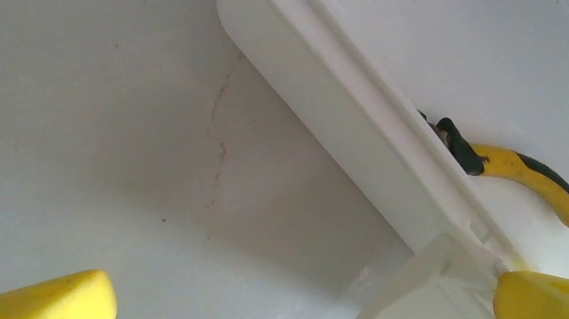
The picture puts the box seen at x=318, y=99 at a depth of 13.0 centimetres.
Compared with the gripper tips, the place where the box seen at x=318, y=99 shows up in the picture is higher.
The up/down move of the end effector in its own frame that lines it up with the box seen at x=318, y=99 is 3.0 centimetres up.
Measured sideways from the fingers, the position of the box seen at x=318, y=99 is 0.4 centimetres right.
